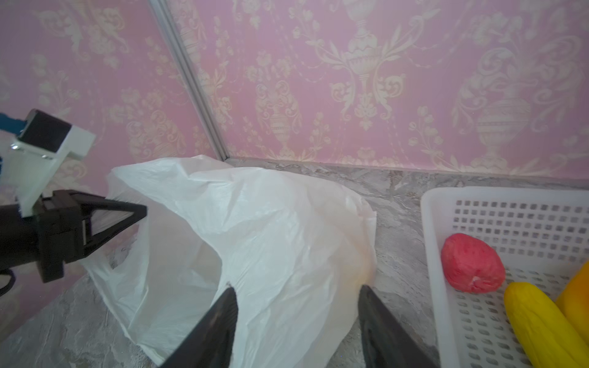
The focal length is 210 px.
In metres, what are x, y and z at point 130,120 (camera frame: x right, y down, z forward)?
(-0.492, -0.163, 0.614)

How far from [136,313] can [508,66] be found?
28.23 inches

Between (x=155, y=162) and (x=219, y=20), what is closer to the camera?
(x=155, y=162)

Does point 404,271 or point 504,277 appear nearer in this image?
point 504,277

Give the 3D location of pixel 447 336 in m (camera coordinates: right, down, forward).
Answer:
(0.134, 0.131, 0.183)

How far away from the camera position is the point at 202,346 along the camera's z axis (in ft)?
0.205

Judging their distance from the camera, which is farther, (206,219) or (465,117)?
(465,117)

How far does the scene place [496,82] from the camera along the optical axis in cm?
40.3

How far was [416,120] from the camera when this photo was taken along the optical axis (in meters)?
0.501

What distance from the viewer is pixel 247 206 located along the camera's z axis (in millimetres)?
226

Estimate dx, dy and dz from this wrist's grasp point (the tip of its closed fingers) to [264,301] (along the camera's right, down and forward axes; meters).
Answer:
(-0.025, 0.047, 0.081)

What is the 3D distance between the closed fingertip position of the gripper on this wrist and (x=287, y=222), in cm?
11.9

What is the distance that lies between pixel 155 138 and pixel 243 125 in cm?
28.8

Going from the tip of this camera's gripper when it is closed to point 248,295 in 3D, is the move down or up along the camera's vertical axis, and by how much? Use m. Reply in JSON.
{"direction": "down", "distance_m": 0.044}

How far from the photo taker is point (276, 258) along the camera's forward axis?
0.195 meters

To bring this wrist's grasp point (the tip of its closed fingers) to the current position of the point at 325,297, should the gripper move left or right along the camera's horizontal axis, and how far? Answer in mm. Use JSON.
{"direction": "right", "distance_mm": 27}

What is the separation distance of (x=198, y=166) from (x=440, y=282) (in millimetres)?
302

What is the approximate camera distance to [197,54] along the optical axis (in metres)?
0.699

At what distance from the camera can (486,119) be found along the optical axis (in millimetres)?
441

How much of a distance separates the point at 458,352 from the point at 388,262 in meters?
0.130

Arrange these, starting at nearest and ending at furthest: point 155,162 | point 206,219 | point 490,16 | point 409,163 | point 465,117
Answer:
point 206,219 → point 155,162 → point 490,16 → point 465,117 → point 409,163

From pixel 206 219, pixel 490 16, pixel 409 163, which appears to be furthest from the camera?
pixel 409 163

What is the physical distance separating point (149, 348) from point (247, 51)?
2.180 ft

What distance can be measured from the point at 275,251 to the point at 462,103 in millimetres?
499

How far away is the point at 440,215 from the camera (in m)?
0.322

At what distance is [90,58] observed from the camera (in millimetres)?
528

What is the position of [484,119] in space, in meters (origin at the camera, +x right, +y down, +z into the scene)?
(0.404, -0.119, 0.442)
